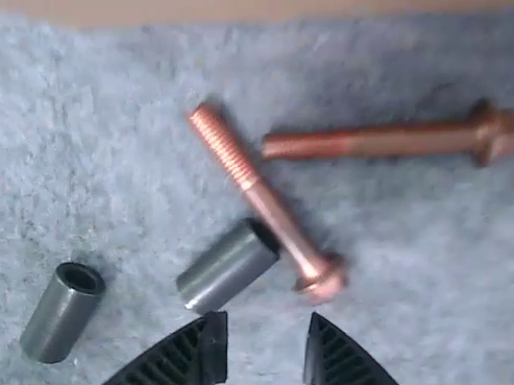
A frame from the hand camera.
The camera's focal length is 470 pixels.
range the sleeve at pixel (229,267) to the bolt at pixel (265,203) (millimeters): 24
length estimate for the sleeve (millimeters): 37
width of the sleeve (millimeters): 18
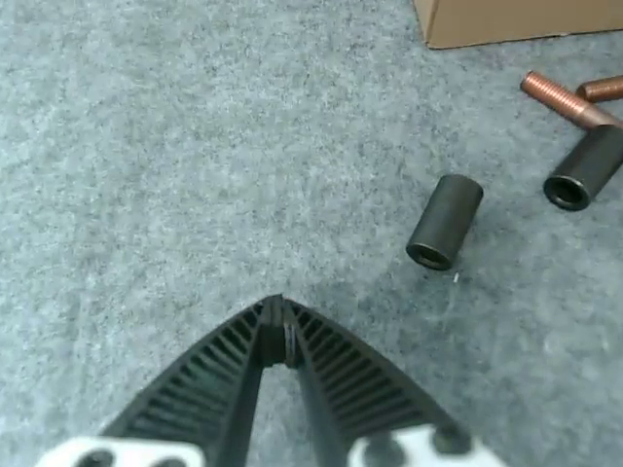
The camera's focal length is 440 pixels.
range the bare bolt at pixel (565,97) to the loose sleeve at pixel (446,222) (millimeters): 86
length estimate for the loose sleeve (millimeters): 37
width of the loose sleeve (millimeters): 17
